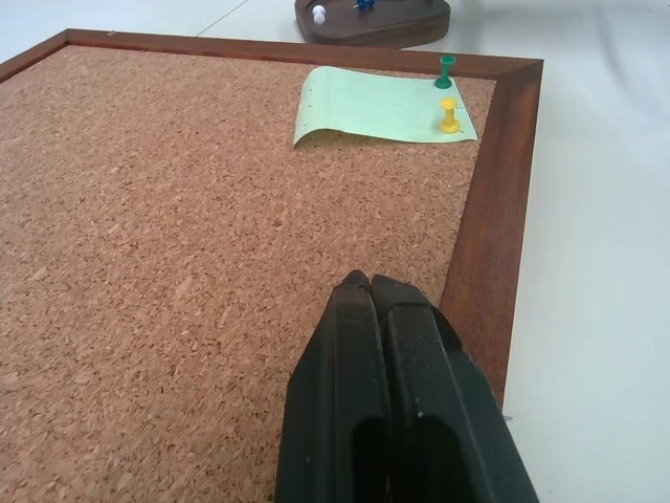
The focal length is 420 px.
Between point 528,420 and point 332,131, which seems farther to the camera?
point 332,131

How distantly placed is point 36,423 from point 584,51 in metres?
0.279

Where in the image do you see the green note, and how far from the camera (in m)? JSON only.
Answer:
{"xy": [381, 105], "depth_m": 0.172}

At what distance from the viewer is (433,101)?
0.565 ft

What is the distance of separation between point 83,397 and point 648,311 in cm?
15.1

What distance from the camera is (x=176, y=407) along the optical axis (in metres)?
0.094

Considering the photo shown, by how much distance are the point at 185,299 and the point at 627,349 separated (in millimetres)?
120

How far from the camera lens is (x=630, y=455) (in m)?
0.092

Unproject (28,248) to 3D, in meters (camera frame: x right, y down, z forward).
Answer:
(-0.101, -0.001, 0.133)

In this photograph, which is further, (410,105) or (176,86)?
(176,86)

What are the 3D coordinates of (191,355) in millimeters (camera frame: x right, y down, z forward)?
(-36, 26, 102)

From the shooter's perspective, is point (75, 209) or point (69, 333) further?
point (75, 209)

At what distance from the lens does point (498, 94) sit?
0.170 metres

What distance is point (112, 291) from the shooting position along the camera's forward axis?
0.387ft

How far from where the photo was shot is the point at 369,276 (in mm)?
114

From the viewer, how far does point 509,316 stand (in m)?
0.101

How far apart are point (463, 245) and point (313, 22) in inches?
7.71

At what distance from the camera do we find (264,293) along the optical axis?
0.113m
